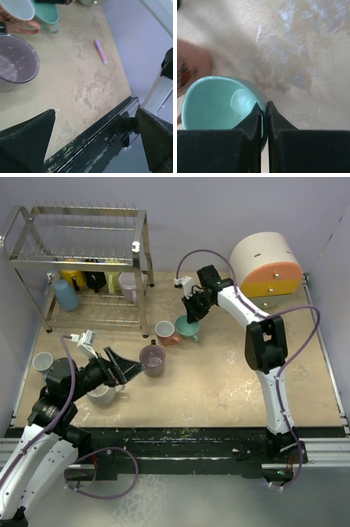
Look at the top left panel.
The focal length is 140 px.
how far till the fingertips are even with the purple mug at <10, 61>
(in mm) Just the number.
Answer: 167
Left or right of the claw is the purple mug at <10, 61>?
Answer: left
